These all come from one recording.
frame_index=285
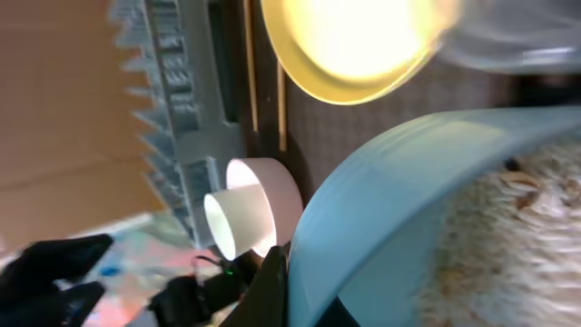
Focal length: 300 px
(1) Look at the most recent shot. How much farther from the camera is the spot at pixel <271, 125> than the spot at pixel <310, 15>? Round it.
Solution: around 10 cm
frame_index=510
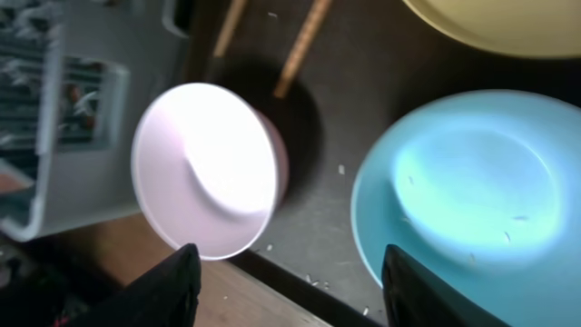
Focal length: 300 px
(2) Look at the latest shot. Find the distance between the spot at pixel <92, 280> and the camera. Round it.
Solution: around 33 cm
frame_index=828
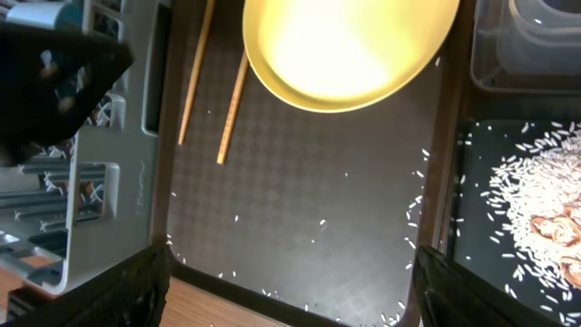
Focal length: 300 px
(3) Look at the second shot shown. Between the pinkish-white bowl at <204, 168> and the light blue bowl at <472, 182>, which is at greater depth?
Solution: the pinkish-white bowl
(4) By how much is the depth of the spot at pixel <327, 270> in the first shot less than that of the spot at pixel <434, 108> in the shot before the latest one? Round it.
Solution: 8 cm
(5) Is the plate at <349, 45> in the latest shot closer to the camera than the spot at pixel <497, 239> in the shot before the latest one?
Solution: no
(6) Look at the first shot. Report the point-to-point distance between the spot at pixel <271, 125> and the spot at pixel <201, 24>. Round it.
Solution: around 14 cm
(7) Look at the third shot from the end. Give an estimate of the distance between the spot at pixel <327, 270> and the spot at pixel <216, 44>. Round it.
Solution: around 34 cm
